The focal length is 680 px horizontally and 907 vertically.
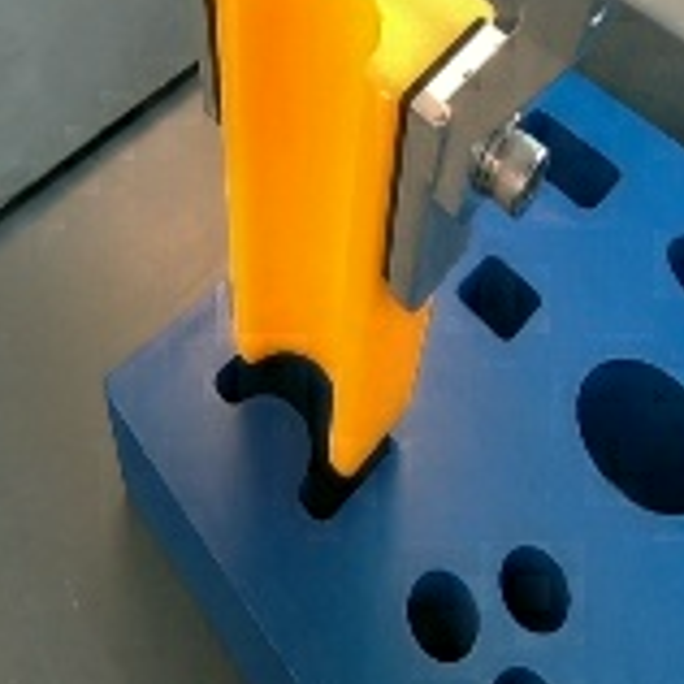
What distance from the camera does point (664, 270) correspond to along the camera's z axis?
25.1 cm

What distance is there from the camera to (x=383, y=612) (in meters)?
0.180

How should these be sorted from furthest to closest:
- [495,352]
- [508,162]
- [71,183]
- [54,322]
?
1. [71,183]
2. [54,322]
3. [495,352]
4. [508,162]

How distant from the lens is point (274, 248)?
0.168 meters

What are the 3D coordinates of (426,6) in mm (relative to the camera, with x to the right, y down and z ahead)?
(15, -44, 118)

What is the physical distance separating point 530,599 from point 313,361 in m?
0.081

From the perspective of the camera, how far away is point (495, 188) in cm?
11.0

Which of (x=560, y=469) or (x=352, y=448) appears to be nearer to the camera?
(x=352, y=448)

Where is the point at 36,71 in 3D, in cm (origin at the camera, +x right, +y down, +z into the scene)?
(-14.6, -9.7, 30.8)

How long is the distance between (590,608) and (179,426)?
120 millimetres

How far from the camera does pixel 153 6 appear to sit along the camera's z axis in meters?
0.347

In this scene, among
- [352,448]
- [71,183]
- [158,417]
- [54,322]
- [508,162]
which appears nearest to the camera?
[508,162]

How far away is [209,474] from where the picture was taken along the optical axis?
0.637ft

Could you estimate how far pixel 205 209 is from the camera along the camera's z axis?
314 mm

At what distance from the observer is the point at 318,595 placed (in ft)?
0.592

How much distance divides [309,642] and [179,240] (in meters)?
0.172

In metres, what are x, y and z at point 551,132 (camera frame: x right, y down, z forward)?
(0.090, -0.068, 0.295)

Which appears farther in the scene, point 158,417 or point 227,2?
point 158,417

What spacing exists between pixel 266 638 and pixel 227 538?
0.075 ft

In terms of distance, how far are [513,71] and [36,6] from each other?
0.930 ft

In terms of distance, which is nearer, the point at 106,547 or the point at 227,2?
the point at 227,2

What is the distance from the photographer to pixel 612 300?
0.793 feet

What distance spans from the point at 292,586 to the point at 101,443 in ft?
0.349
